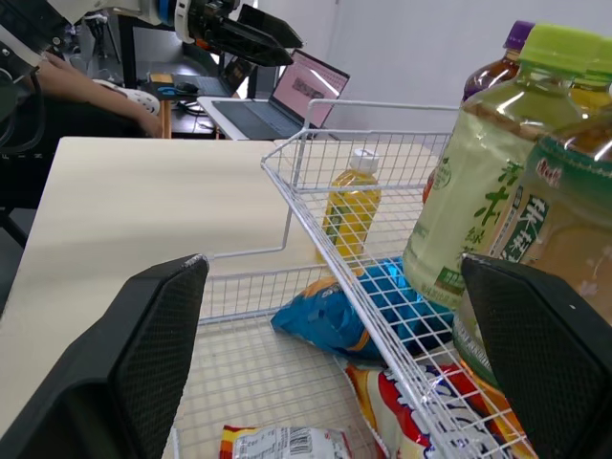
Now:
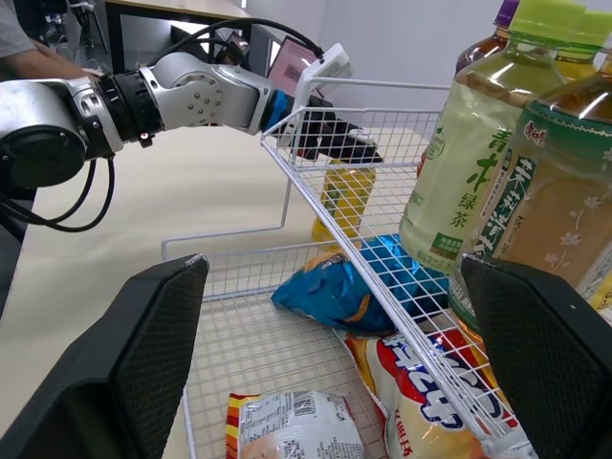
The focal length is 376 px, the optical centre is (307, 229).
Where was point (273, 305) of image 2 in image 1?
[273, 329]
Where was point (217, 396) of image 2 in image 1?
[211, 427]
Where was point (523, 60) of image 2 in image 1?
[535, 90]
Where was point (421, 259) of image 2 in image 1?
[425, 292]
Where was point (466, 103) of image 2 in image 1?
[474, 134]
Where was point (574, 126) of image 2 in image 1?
[591, 169]
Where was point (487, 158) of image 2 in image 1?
[496, 191]
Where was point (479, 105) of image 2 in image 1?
[488, 136]
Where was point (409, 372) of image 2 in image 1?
[412, 411]
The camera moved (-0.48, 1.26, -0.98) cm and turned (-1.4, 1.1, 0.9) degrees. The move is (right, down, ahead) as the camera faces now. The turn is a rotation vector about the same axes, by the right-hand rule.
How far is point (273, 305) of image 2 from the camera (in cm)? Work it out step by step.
In image 1: (273, 329)
Lens distortion: small
With the camera's turn undone = (273, 329) rotated by (1.4, -1.1, -0.9) degrees = (267, 320)
Disparity in y = 320 − 305 = 15 px
Pixels from centre = 320 − 229 = 91 px
Depth = (focal length × move down − pixels from centre × move ahead) / disparity = (376 × 1.26 − 91 × (-0.98)) / 15 = (473.76 − (-89.18)) / 15 = 562.94 / 15 = 37.5 cm
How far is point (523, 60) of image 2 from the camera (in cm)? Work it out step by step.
In image 1: (535, 90)
Lens distortion: small
With the camera's turn undone = (535, 90) rotated by (1.4, -1.1, -0.9) degrees = (525, 78)
Disparity in y = 78 − 60 = 18 px
Pixels from centre = 78 − 229 = -151 px
Depth = (focal length × move down − pixels from centre × move ahead) / disparity = (376 × 1.26 − (-151) × (-0.98)) / 18 = (473.76 − 147.98) / 18 = 325.78 / 18 = 18.1 cm
